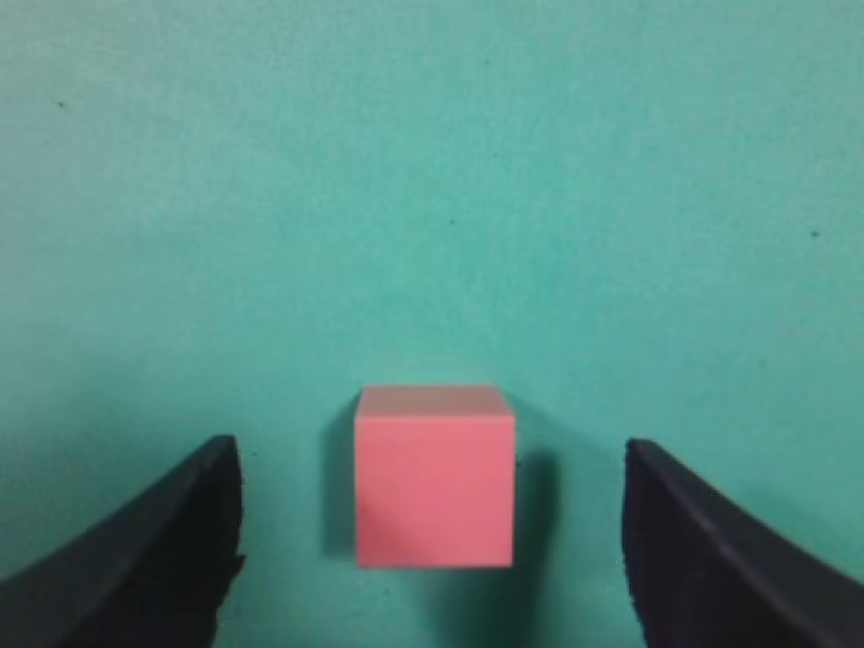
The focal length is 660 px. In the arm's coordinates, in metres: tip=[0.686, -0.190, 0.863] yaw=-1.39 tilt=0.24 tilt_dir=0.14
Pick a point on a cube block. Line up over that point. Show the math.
Cube block: at (432, 475)
Spot straight below the gripper: (425, 395)
Gap right in the image ≈ 0.002 m
Gap up in the image ≈ -0.016 m
Image right, in the arm's axes = (cos(yaw), sin(yaw)) = (cos(-1.39), sin(-1.39)) = (0.180, -0.984)
Image up, in the arm's axes = (-sin(yaw), cos(yaw)) = (0.984, 0.180)
Move = gap right * image right + gap up * image up = 0.002 * (0.180, -0.984) + (-0.016) * (0.984, 0.180) = (-0.015, -0.005) m
Target = tip + move = (0.686, -0.190) + (-0.015, -0.005) = (0.671, -0.195) m
Distance to move = sqrt((-0.015)^2 + (-0.005)^2) = 0.016 m
Lined up to begin with (within 0.02 m)? 0.016 < 0.02, so yes
